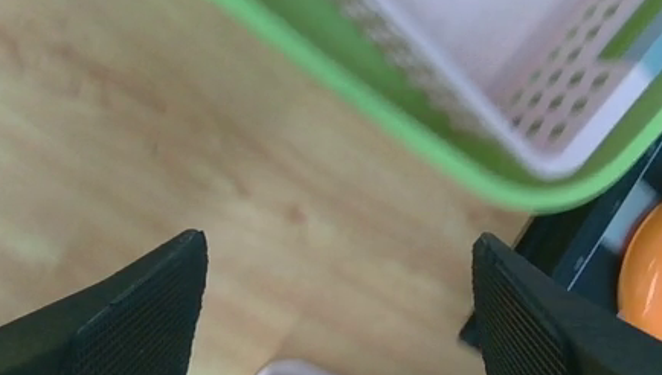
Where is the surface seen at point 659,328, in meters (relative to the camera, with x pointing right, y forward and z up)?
(0.170, 0.333, -0.073)

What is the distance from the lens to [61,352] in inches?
3.25

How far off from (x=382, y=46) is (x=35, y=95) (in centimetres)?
15.2

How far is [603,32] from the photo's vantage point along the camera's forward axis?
30.1 cm

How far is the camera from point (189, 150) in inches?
12.10

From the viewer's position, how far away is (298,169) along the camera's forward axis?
0.32 m

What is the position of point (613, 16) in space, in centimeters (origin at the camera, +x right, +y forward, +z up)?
(13.6, 30.3, 8.2)

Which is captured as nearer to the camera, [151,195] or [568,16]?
[151,195]

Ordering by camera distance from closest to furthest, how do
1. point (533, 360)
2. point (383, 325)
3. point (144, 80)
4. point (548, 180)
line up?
point (533, 360) < point (548, 180) < point (144, 80) < point (383, 325)

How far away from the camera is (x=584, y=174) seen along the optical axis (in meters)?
0.28

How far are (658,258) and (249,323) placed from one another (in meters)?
0.21

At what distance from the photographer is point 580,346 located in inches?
3.17

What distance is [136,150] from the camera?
0.988ft

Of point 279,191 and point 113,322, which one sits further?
point 279,191

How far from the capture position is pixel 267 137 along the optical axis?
1.036ft

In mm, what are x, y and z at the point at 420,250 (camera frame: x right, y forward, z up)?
(48, 348, -33)

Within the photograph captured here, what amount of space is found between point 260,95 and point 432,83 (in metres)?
0.09

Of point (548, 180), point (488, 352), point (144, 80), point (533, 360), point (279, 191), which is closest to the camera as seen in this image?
point (533, 360)

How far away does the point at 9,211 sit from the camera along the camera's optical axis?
0.956 feet

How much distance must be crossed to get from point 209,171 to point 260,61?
0.186ft

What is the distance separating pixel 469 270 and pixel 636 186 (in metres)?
0.10

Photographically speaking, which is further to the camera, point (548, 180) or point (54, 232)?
point (54, 232)

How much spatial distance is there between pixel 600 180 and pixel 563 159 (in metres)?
0.03
